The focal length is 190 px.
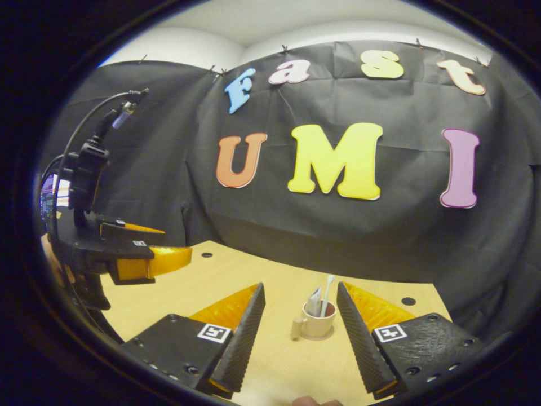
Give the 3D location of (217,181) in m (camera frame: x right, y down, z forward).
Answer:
(-0.298, -0.137, 0.974)

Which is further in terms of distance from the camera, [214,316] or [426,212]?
[426,212]

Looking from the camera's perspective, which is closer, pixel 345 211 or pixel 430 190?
pixel 430 190

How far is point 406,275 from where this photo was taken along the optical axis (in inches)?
18.86

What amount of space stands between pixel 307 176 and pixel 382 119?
0.386m

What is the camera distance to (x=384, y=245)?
51.8cm

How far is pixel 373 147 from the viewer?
20.38 inches

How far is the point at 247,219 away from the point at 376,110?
0.776 m

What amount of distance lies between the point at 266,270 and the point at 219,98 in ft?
3.917

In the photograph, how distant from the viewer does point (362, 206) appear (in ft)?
1.829

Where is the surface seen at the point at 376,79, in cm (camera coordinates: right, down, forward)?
(40.2, -60.6, 48.6)

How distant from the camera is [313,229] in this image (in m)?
0.666

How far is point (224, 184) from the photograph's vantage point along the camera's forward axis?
93.7 cm

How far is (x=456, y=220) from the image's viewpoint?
1.121 ft

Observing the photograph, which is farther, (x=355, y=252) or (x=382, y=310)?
(x=355, y=252)

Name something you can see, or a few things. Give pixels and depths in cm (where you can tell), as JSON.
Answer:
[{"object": "handle", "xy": [297, 328], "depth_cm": 30.4}, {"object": "little white toothpaste tube", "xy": [314, 301]}, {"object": "pale wooden desktop", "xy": [285, 361]}]

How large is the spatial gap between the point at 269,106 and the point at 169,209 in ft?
2.946

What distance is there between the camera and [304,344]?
279 millimetres
